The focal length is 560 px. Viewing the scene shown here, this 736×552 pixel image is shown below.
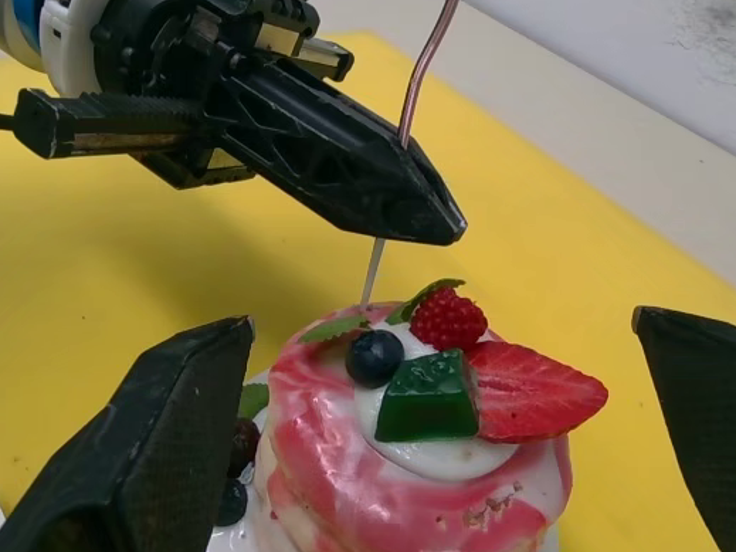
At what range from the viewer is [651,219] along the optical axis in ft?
1.364

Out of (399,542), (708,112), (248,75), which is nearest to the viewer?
(399,542)

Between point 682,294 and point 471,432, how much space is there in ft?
0.877

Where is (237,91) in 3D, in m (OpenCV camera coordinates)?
(-0.034, -0.048, 0.147)

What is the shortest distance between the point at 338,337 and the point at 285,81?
70 mm

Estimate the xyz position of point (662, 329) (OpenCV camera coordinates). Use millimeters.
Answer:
(51, 9, 92)

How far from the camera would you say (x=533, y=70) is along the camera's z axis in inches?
24.17

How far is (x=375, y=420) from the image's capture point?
12.7 cm

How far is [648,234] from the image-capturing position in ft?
1.219

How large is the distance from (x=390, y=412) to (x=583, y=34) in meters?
0.684

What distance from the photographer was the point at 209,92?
14.9 cm

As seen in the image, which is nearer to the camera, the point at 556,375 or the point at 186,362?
the point at 186,362

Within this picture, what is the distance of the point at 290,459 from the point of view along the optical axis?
133 mm

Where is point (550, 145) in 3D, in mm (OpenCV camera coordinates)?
(160, -114, 473)

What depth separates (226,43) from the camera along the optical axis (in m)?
0.145

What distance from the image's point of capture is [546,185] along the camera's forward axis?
39.3 cm

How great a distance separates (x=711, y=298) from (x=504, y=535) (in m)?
0.279

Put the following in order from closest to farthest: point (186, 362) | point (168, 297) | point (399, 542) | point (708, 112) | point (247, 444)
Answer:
1. point (186, 362)
2. point (399, 542)
3. point (247, 444)
4. point (168, 297)
5. point (708, 112)

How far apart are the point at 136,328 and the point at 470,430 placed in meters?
0.155

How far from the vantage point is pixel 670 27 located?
1.915ft

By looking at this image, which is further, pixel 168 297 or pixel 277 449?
pixel 168 297

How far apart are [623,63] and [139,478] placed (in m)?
0.715

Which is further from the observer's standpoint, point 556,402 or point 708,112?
point 708,112
